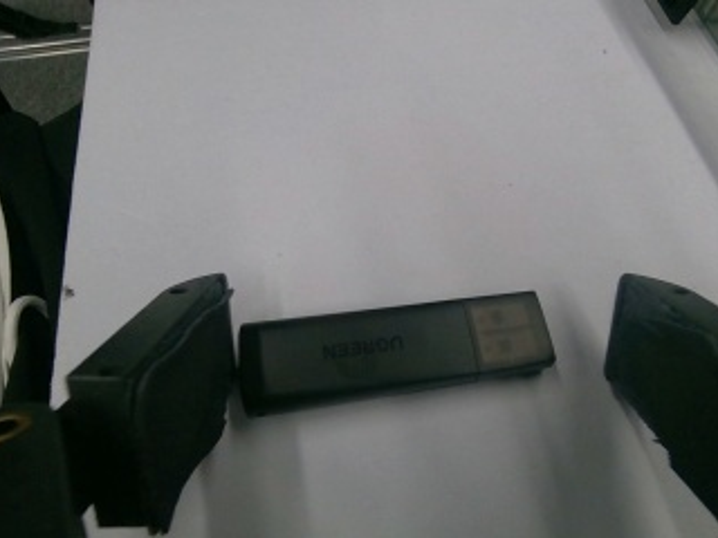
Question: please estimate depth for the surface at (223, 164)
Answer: 12.7 centimetres

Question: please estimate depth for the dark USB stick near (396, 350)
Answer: 9.6 centimetres

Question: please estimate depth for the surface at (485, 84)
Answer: 13.6 centimetres

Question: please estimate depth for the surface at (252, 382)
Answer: 9.5 centimetres

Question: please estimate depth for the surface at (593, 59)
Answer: 13.9 centimetres

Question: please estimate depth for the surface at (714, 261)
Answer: 11.0 centimetres

